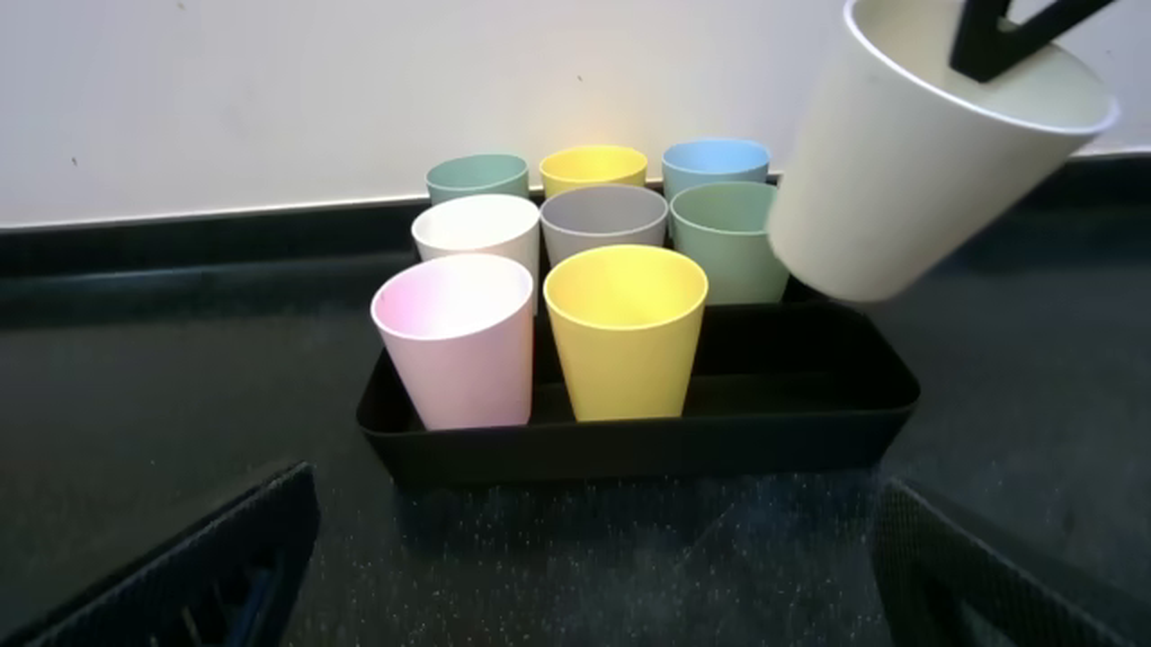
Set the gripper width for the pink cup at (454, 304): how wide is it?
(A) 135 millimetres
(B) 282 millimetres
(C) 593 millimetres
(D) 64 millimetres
(D)
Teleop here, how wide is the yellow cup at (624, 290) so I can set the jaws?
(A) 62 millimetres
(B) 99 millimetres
(A)
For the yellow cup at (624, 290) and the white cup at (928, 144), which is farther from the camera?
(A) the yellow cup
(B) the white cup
(A)
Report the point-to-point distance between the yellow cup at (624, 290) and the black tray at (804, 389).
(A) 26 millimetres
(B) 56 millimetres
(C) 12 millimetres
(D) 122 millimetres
(D)
